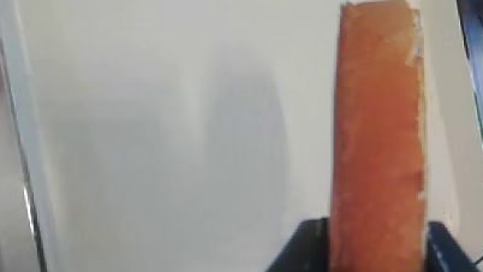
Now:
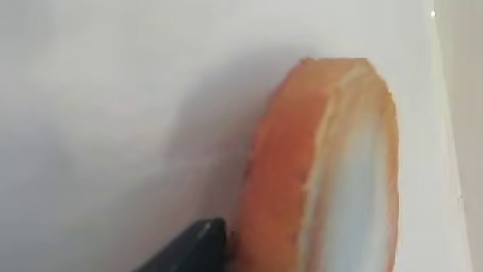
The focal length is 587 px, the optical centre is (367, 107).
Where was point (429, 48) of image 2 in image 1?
[413, 5]
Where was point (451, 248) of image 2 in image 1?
[431, 133]
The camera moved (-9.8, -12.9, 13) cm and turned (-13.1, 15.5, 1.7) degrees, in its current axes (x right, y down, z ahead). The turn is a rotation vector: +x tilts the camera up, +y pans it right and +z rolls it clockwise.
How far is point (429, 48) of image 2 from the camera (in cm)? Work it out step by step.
In image 1: (413, 5)
Lens distortion: small
Without the rotation = (413, 5) rotated by (13.1, -15.5, -1.7) degrees = (244, -145)
Disparity in y = -145 - 48 = -193 px
Pixels from centre = -145 - 107 = -252 px
Depth = (focal length · move down - pixels from centre · move ahead) / disparity = (587 · (-12.9) - (-252) · 13) / (-193) = (-7572.3 - (-3276)) / (-193) = -4296.3 / (-193) = 22.3 cm
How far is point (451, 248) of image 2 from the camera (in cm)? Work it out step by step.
In image 1: (431, 133)
Lens distortion: small
Without the rotation = (431, 133) rotated by (13.1, -15.5, -1.7) degrees = (269, -3)
Disparity in y = -3 - 248 = -251 px
Pixels from centre = -3 - 107 = -110 px
Depth = (focal length · move down - pixels from centre · move ahead) / disparity = (587 · (-12.9) - (-110) · 13) / (-251) = (-7572.3 - (-1430)) / (-251) = -6142.3 / (-251) = 24.5 cm
